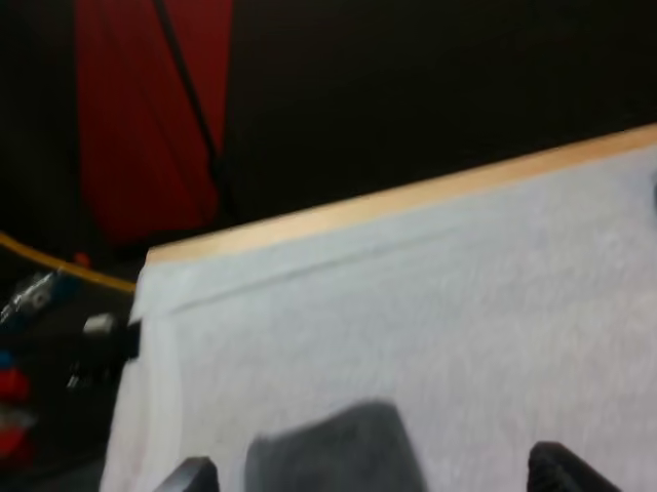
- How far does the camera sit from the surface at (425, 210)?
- 72.5cm.
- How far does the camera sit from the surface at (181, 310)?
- 67.0cm.
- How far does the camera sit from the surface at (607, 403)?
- 48.5cm.
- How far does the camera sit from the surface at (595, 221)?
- 65.6cm.
